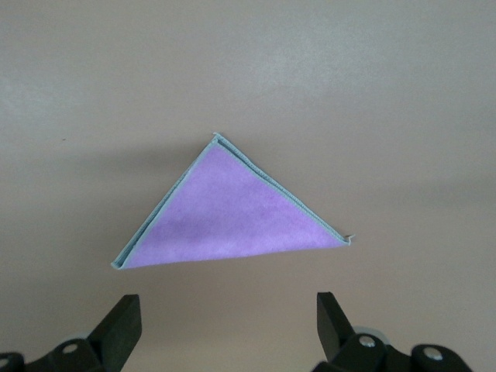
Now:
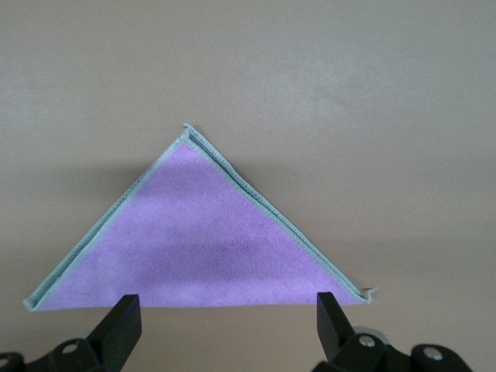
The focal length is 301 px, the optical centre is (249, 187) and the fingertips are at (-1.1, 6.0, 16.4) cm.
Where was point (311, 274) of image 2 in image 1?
[309, 229]
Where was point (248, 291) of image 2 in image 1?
[266, 243]
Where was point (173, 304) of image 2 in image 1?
[214, 258]
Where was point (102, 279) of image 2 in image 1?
[164, 244]
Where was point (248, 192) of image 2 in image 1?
[261, 176]
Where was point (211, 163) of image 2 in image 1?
[234, 158]
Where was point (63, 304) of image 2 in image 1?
[139, 263]
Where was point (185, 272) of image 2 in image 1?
[221, 234]
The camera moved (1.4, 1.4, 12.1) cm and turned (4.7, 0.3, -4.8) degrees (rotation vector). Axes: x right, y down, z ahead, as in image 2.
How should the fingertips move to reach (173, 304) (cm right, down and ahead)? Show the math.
Match in image 1: (214, 258)
Lens distortion: small
Corrected for the turn = (214, 258) rotated by (-4.7, -0.3, 4.8) degrees = (205, 281)
Shift in x = 205 - 173 = 32 px
Pixels from centre = 205 - 249 = -44 px
Depth = (focal length * move right - pixels from centre * move ahead) / shift = (301 * 1.4 - (-44) * 12.1) / 32 = (421.4 - (-532.4)) / 32 = 953.8 / 32 = 29.8 cm
Right of the camera: about -7.6 cm
Down from the camera: about 11.8 cm
From the fingertips = (right, down, depth) - fingertips = (-7.6, 11.8, 29.8) - (-1.1, 6.0, 16.4) = (-6.5, 5.8, 13.4) cm
Between the fingers? no
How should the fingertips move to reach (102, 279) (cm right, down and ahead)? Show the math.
Match in image 1: (164, 244)
Lens distortion: small
Corrected for the turn = (164, 244) rotated by (-4.7, -0.3, 4.8) degrees = (155, 263)
Shift in x = 155 - 102 = 53 px
Pixels from centre = 155 - 249 = -94 px
Depth = (focal length * move right - pixels from centre * move ahead) / shift = (301 * 1.4 - (-94) * 12.1) / 53 = (421.4 - (-1137.4)) / 53 = 1558.8 / 53 = 29.4 cm
Right of the camera: about -14.5 cm
Down from the camera: about 9.1 cm
From the fingertips = (right, down, depth) - fingertips = (-14.5, 9.1, 29.4) - (-1.1, 6.0, 16.4) = (-13.4, 3.1, 13.0) cm
Between the fingers? no
